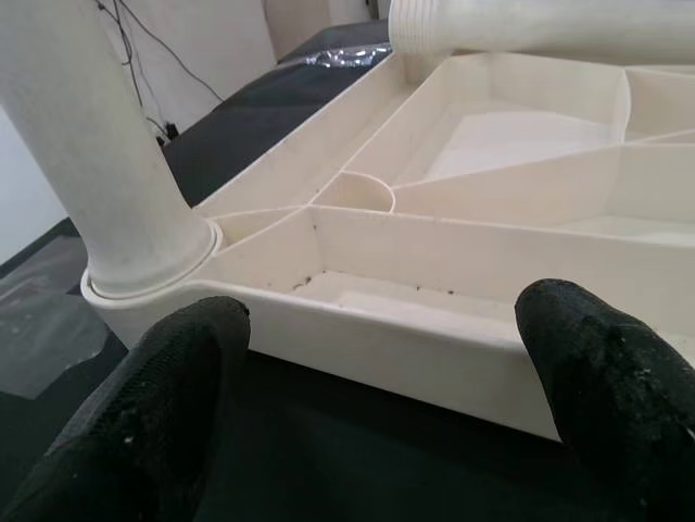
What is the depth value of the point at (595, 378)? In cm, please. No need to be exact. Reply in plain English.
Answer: Measured from the camera, the point at (595, 378) is 7 centimetres away.
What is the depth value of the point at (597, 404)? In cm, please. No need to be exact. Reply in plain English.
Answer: The z-distance from the camera to the point at (597, 404) is 7 centimetres.
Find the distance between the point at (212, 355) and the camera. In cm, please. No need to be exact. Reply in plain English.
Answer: The distance from the camera to the point at (212, 355) is 8 centimetres.
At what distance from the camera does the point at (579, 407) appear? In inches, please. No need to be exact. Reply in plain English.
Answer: The point at (579, 407) appears at a camera distance of 3 inches.
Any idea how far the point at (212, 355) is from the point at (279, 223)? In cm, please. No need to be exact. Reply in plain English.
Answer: The point at (279, 223) lies at a distance from the point at (212, 355) of about 10 centimetres.
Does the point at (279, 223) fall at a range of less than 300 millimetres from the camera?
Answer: Yes.
